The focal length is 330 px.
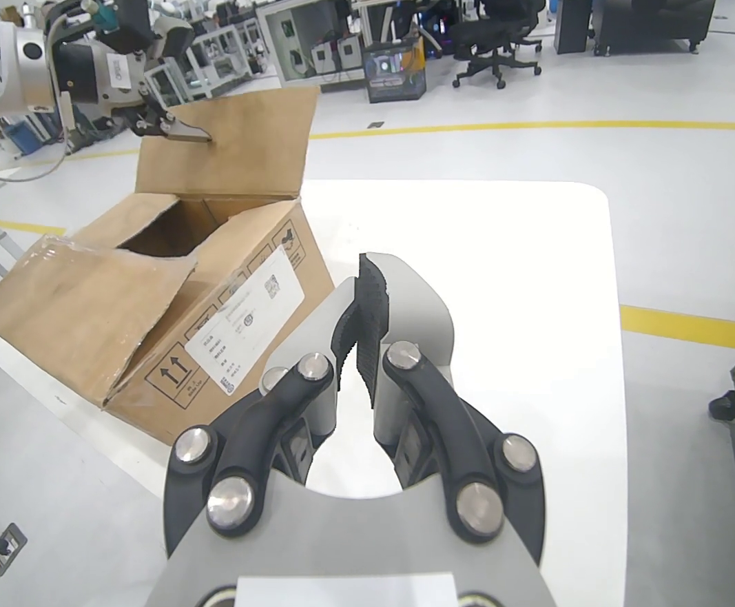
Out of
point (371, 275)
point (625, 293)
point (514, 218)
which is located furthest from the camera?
point (625, 293)

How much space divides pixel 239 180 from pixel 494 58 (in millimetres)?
3004

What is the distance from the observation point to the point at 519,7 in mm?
2268

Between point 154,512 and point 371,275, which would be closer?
point 371,275

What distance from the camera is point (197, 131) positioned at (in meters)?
0.365

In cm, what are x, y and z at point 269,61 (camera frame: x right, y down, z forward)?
(-147.6, -355.4, 456.2)

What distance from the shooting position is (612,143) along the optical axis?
1.659m

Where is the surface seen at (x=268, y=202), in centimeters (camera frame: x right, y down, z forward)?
(-11.6, -11.3, 36.7)

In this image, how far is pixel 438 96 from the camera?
258.2 cm

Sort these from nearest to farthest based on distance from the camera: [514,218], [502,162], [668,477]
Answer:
[514,218], [668,477], [502,162]

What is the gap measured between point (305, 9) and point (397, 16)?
1.007 meters

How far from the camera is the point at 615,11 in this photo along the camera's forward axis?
230.4 cm

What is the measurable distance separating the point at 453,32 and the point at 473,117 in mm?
976

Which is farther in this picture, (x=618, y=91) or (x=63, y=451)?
(x=618, y=91)

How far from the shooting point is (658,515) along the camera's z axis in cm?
68.7

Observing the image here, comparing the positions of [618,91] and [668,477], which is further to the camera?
[618,91]

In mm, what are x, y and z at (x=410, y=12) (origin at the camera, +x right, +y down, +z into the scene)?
(359, -2510, 2628)

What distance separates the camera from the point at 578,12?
8.265 feet

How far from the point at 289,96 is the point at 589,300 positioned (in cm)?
40.1

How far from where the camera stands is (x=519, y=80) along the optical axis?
246.2 centimetres

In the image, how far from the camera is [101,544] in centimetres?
86.7

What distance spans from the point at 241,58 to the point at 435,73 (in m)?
3.038

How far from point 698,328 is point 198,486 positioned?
4.369 feet
